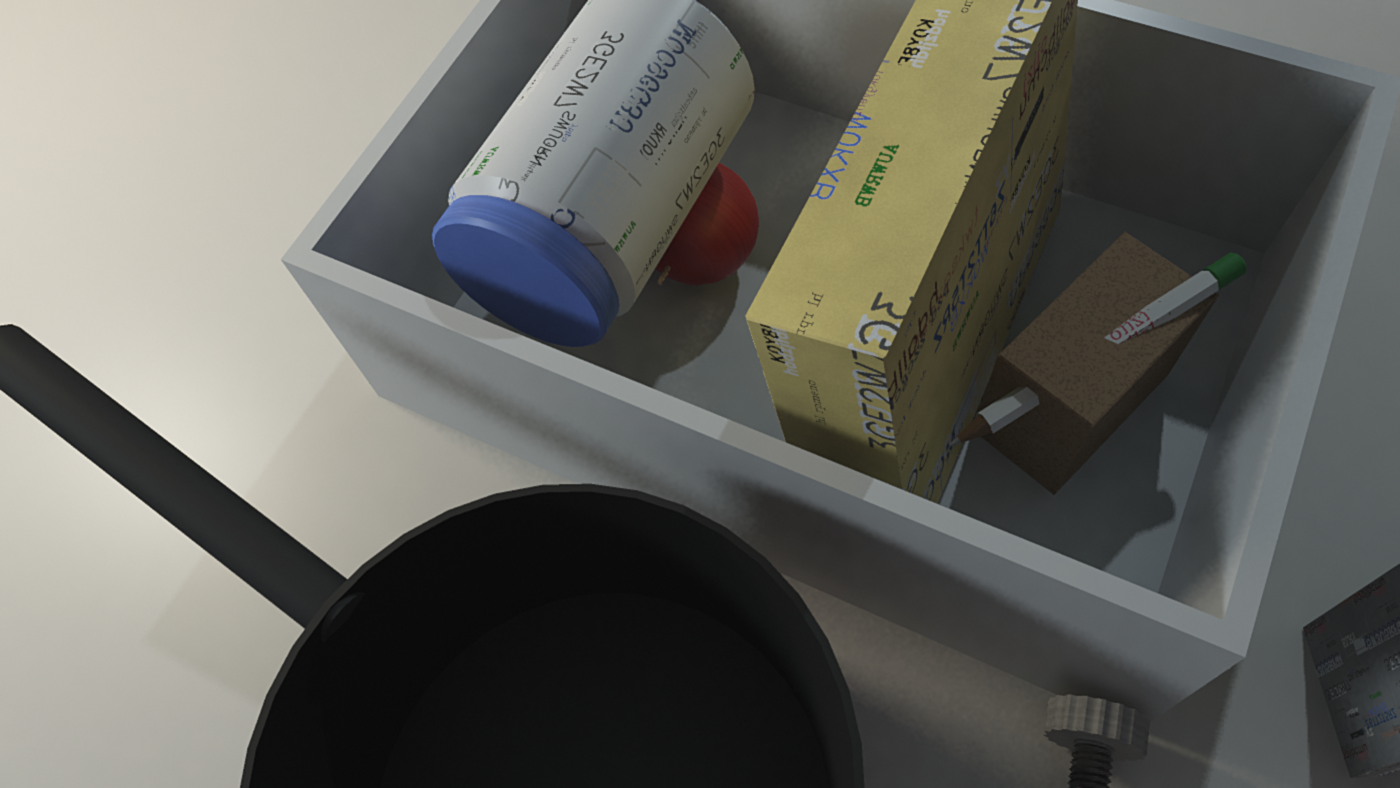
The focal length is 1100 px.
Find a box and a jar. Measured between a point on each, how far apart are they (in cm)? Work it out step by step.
Box: at (921, 240), depth ≈ 36.5 cm
Jar: at (595, 167), depth ≈ 42.1 cm
Gap in the image plane ≈ 11.9 cm
Depth gap = 42.1 - 36.5 = 5.6 cm
Distance = √(gap in the image plane² + depth gap²) = √(11.9² + 5.6²) = 13.2 cm
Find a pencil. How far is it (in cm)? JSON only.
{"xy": [1120, 334], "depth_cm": 45.0}
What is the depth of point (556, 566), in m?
0.456
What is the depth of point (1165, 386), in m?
0.518
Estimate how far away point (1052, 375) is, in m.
0.445
